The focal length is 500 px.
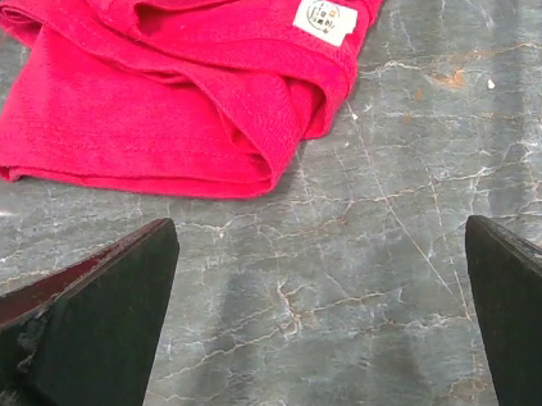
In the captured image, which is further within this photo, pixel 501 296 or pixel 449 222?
pixel 449 222

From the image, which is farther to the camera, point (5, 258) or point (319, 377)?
point (5, 258)

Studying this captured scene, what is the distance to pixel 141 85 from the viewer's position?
23.5 cm

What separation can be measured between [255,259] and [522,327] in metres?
0.127

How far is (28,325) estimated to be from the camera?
8.2cm

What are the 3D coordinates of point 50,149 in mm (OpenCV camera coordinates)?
(-98, -24, 233)

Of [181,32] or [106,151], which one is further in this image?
[181,32]

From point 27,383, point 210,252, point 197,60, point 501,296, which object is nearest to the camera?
point 27,383

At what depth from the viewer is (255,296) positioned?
0.682ft

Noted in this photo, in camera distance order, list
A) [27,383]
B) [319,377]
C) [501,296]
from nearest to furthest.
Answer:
[27,383] < [501,296] < [319,377]

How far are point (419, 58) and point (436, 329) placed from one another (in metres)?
0.139

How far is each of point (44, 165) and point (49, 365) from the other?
16.6 centimetres

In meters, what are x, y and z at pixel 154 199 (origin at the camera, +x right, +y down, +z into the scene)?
(-0.052, -0.002, 0.232)

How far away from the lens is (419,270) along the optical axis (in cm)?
20.4

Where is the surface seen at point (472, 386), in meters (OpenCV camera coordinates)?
(0.075, 0.068, 0.183)

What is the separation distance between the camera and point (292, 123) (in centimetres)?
22.0

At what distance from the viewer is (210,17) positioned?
0.821ft

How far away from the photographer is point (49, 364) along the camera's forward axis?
0.281 feet

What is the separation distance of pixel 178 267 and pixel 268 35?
0.375 ft

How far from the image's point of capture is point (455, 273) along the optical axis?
201mm

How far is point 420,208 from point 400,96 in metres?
0.061

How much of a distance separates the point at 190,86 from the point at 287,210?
72 millimetres

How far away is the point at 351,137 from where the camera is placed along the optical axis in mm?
235
